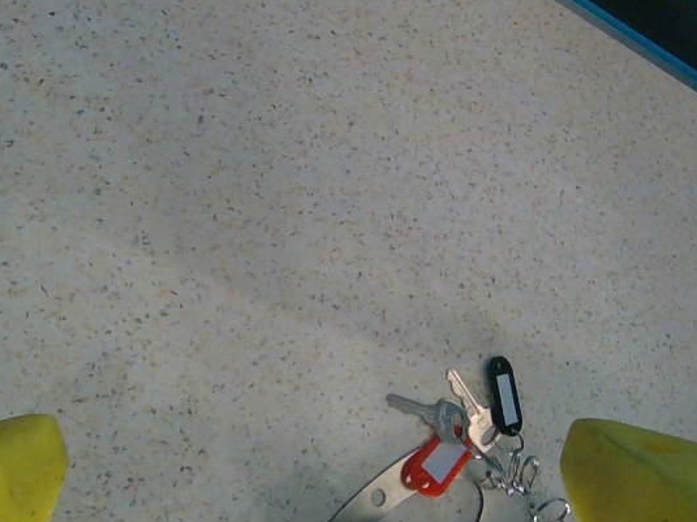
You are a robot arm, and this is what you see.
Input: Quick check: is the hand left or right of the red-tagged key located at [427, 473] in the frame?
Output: Left
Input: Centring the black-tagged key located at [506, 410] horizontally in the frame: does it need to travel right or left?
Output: Left
